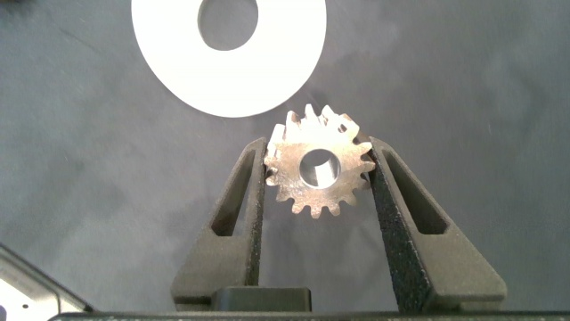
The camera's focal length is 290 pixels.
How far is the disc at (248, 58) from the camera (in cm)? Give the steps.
Real size ≈ 13.1 cm
Edges: (145, 58), (318, 58)
Apparent size = 318 - 145 = 173 px
Depth = focal length · real size / apparent size = 290 · 13.1 / 173 = 22.0 cm
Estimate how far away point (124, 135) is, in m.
0.238
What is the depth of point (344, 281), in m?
0.255
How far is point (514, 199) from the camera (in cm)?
23.3
